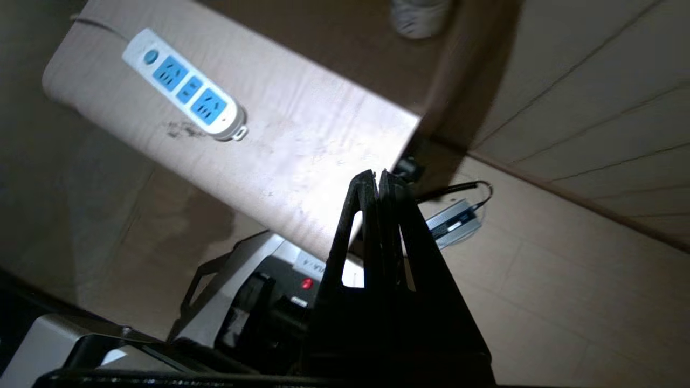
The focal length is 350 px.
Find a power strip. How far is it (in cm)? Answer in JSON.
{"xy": [178, 80], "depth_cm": 44.1}
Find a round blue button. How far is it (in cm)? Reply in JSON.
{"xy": [152, 55], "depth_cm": 45.3}
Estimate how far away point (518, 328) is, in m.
1.100
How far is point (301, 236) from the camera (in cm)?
41.0
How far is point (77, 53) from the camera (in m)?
0.479
